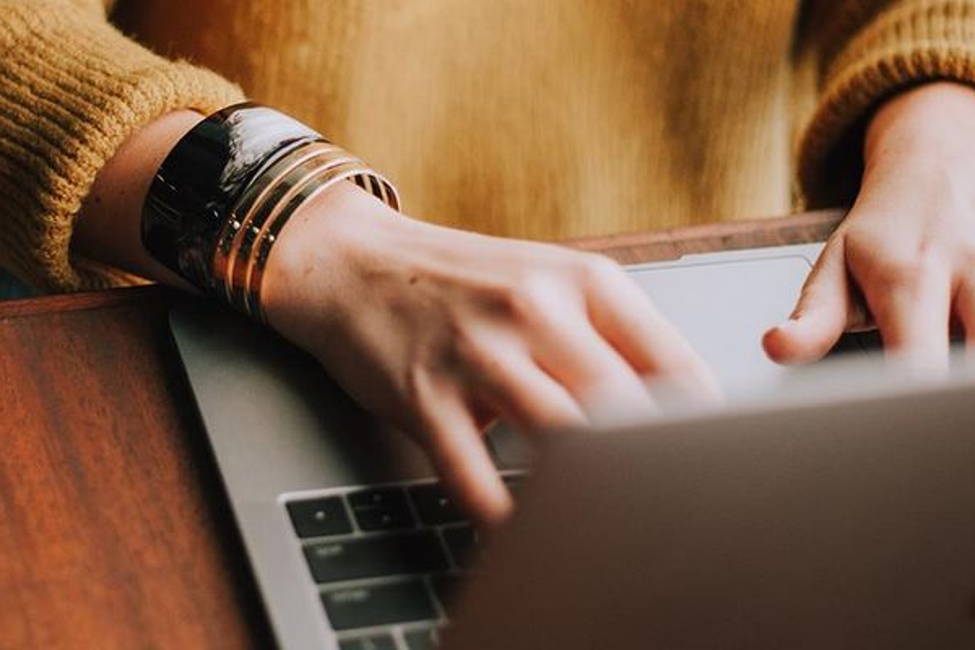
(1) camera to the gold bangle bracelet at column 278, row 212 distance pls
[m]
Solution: 0.665 metres.
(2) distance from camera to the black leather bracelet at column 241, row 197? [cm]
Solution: 66.5 centimetres.
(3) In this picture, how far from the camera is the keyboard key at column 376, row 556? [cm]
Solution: 59.0 centimetres.
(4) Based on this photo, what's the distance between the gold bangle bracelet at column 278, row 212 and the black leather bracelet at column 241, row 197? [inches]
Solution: 0.4 inches.
